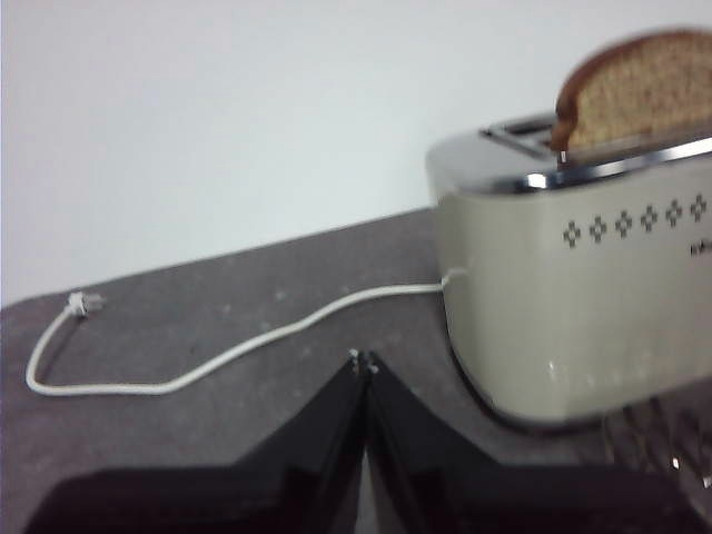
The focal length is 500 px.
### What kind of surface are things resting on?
They are resting on a dark grey, flat surface in front of a plain pale wall.

### Give the depth of the toaster @ x=579, y=289 relative to the camera. Tell me briefly.
Around 26.9 centimetres.

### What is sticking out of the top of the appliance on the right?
A slice of bread.

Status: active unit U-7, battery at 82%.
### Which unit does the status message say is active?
The active unit is U-7.

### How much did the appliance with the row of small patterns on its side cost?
Can't tell from the photo.

### how far apart the toaster @ x=579, y=289 and the point at x=554, y=249
Tell me briefly.
About 2.8 centimetres apart.

### I want to know how far the point at x=359, y=434 is from the camera. Tell me briefly.
11.5 centimetres or so.

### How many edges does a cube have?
Twelve edges.

### From the camera, how far is the point at x=79, y=295? Tell me briefly.
I'd estimate 66.7 centimetres.

